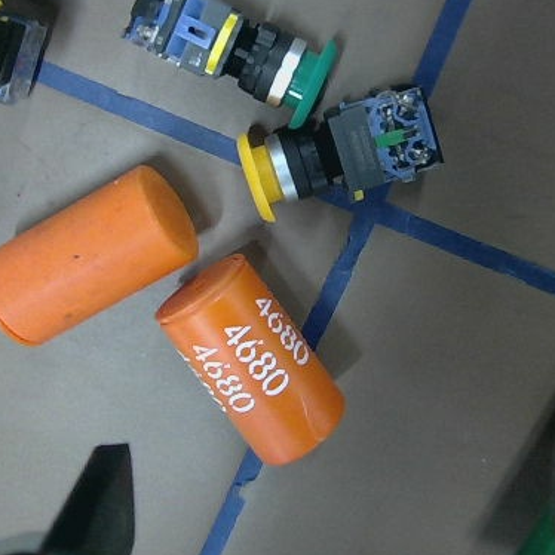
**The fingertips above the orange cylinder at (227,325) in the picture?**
No.

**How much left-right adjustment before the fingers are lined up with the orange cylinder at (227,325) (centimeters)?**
3.6 centimeters to the left.

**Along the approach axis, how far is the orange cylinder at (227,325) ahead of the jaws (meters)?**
0.116 meters.

